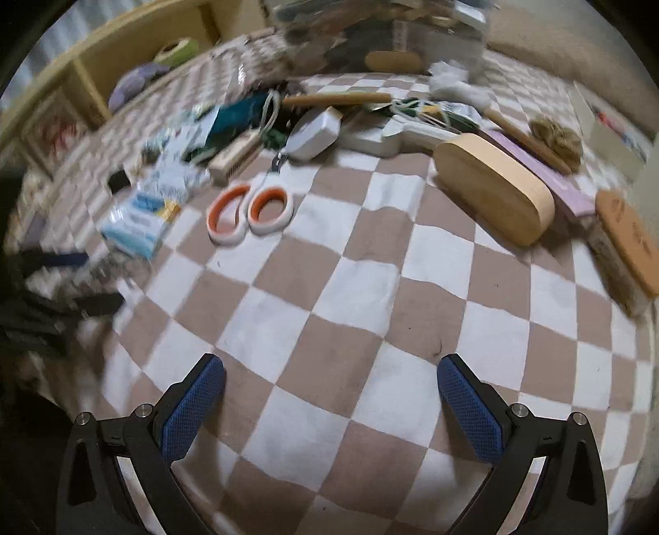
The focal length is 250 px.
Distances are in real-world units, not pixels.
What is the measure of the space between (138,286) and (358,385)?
164 mm

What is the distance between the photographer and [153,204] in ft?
0.561

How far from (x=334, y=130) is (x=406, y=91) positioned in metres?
0.181

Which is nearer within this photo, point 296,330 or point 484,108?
point 296,330

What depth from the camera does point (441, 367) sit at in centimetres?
10.1

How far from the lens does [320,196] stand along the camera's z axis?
16.4 cm

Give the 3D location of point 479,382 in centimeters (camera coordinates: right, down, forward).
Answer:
(5.5, 3.7, 7.9)

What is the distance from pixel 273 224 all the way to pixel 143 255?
4.45 inches

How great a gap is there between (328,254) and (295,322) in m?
0.042

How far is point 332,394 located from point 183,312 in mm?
98

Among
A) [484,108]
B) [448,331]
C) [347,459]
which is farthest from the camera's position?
[484,108]

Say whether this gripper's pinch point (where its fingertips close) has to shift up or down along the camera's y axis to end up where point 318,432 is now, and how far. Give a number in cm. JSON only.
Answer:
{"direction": "down", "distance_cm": 2.8}

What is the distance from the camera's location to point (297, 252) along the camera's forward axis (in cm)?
14.4

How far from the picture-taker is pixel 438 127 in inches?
6.48

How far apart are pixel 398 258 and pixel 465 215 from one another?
5.8cm

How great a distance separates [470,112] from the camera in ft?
0.551

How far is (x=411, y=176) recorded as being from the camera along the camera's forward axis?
6.43 inches

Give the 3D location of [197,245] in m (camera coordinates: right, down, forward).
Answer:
(-0.094, -0.028, 0.159)

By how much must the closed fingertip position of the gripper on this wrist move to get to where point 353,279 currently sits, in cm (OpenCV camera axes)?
(1.0, -3.9, 0.2)

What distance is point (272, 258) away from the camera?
14.5 cm

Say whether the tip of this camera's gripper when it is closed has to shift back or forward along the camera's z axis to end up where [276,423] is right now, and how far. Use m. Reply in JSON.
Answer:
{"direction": "back", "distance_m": 0.029}

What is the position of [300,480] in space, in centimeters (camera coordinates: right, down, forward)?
(-1.4, 8.6, 8.6)

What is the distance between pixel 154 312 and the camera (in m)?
0.135

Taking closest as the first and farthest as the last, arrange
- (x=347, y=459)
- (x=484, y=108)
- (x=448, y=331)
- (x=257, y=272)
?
(x=347, y=459) → (x=448, y=331) → (x=257, y=272) → (x=484, y=108)

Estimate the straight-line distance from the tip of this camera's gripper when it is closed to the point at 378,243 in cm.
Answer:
6.6

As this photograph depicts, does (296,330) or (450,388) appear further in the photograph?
(296,330)

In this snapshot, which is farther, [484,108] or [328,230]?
[484,108]
